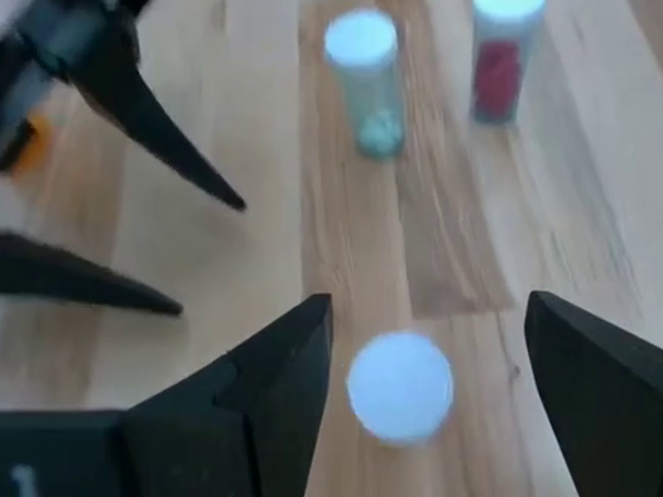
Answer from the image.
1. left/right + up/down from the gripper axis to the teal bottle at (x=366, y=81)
1.8 cm to the left, 4.4 cm up
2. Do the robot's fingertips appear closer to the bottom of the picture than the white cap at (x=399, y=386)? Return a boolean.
false
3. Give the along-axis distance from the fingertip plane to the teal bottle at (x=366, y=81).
about 9.2 cm
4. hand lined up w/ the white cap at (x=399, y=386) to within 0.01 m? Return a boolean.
false
